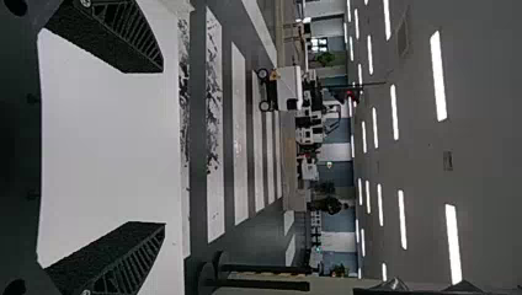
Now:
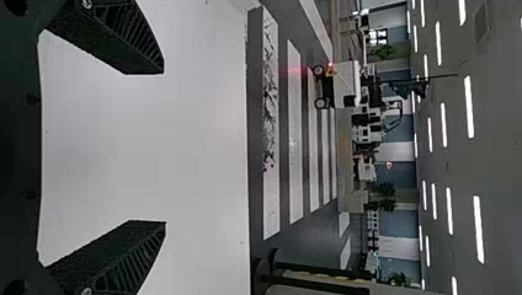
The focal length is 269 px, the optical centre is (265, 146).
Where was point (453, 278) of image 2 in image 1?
[383, 264]
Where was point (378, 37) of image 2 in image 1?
[319, 45]
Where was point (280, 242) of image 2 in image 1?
[224, 245]
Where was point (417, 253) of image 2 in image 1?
[355, 246]
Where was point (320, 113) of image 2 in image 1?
[265, 115]
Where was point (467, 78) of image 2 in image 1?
[392, 86]
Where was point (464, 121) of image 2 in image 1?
[391, 124]
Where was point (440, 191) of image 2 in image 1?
[372, 187]
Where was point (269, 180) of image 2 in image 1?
[212, 182]
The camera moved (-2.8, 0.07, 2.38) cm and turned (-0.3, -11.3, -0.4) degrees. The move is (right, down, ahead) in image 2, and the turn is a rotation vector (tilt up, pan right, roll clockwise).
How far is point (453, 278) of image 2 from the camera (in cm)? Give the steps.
Same point in image 1: (383, 264)
Lens distortion: small
Corrected for the turn = (383, 264) rotated by (0.3, 11.3, 0.4) degrees = (452, 277)
Parallax in x = 452 − 453 = -1 px, too small to triangulate
Depth ≈ 687.8 cm
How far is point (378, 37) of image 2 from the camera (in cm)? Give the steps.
Same point in image 1: (319, 45)
Lens distortion: small
Corrected for the turn = (319, 45) rotated by (0.3, 11.3, 0.4) degrees = (378, 38)
Parallax in y = 38 − 37 = 1 px, too small to triangulate
Depth ≈ 1193.9 cm
